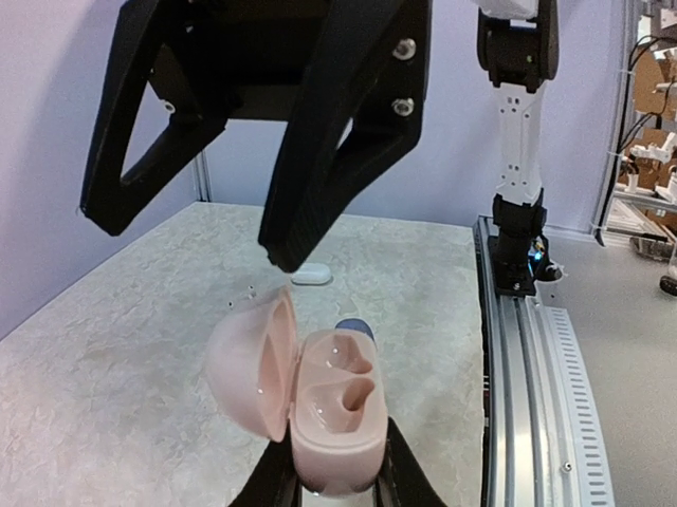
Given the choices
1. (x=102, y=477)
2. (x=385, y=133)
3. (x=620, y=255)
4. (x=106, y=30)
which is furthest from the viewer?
(x=620, y=255)

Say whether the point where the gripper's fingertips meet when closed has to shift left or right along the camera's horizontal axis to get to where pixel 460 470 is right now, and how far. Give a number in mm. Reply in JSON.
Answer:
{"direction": "right", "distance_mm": 115}

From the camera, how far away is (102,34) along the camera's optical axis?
534 mm

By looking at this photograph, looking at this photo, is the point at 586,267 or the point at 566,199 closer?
the point at 586,267

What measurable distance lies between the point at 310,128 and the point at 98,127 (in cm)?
6.4

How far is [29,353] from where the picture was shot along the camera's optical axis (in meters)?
0.388

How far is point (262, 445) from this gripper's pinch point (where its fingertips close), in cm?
26.7

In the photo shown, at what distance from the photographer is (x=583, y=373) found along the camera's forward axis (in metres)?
0.359

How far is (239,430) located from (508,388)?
0.980ft

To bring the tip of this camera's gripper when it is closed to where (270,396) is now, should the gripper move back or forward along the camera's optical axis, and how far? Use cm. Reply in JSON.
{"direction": "back", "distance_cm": 2.3}

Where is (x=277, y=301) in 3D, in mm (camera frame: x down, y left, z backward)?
(13, 14, -85)

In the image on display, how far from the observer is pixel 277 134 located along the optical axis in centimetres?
84.6

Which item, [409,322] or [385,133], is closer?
[385,133]

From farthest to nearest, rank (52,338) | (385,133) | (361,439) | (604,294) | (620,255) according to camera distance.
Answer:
(620,255)
(604,294)
(52,338)
(385,133)
(361,439)

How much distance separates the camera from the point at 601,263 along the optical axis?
58.6 cm

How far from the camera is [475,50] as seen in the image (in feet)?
2.029

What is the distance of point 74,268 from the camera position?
22.66 inches

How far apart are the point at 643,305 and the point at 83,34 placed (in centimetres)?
114.3

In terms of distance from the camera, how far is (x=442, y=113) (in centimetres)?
70.0

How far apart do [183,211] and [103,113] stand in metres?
0.834

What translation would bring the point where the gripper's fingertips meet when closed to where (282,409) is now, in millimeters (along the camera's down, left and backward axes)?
(-19, 12, 22)

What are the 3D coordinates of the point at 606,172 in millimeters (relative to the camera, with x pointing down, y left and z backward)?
(-166, -593, -624)

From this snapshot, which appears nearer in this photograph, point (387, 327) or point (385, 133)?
point (385, 133)

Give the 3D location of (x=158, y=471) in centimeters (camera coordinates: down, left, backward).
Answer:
(21.5, 17.1, -27.1)

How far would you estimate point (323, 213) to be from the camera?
83mm

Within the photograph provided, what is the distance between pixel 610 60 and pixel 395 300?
676mm

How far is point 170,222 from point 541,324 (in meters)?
0.788
